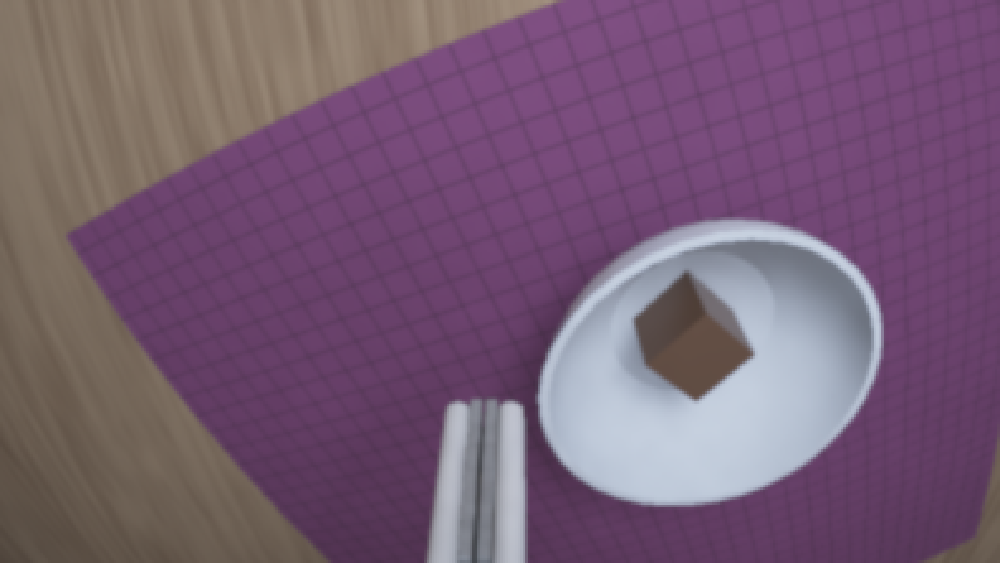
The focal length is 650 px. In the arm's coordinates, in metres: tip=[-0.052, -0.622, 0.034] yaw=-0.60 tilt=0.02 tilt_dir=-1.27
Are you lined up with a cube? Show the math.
Cube: pixel (690, 337)
Spot straight below the gripper: (494, 234)
Error right in the picture ≈ 0.063 m
Error up in the picture ≈ -0.023 m
Picture right, in the arm's axes = (cos(yaw), sin(yaw)) = (cos(-0.60), sin(-0.60)) = (0.825, -0.565)
Picture up, in the arm's axes = (-sin(yaw), cos(yaw)) = (0.565, 0.825)
Move = error right · picture right + error up · picture up = 0.063 · (0.825, -0.565) + (-0.023) · (0.565, 0.825) = (0.039, -0.055) m
Goal = tip + move = (-0.052, -0.622) + (0.039, -0.055) = (-0.013, -0.677) m
Length of the move = √(0.039² + (-0.055)²) = 0.067 m
Lined up (within 0.02 m)? 0.067 ≥ 0.02, so no
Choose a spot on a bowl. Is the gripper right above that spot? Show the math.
Bowl: pixel (743, 417)
Spot straight below the gripper: (494, 234)
Error right in the picture ≈ 0.096 m
Error up in the picture ≈ -0.077 m
Picture right, in the arm's axes = (cos(yaw), sin(yaw)) = (cos(-0.60), sin(-0.60)) = (0.825, -0.565)
Picture up, in the arm's axes = (-sin(yaw), cos(yaw)) = (0.565, 0.825)
Move = error right · picture right + error up · picture up = 0.096 · (0.825, -0.565) + (-0.077) · (0.565, 0.825) = (0.036, -0.118) m
Goal = tip + move = (-0.052, -0.622) + (0.036, -0.118) = (-0.016, -0.740) m
Length of the move = √(0.036² + (-0.118)²) = 0.123 m
Lined up (within 0.02 m)? 0.123 ≥ 0.02, so no
